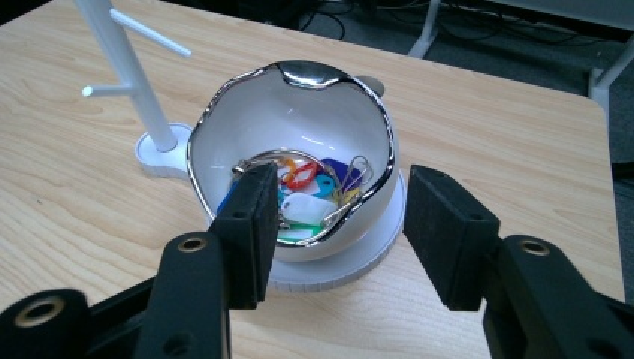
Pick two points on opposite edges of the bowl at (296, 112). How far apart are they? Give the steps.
Actual span ≈ 13.4 cm
Opposite edges: (208, 106), (384, 208)
Apparent span = √((384 - 208)² + (208 - 106)²) = 203 px
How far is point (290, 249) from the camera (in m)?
0.184
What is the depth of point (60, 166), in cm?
31.6
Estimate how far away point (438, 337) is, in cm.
21.5
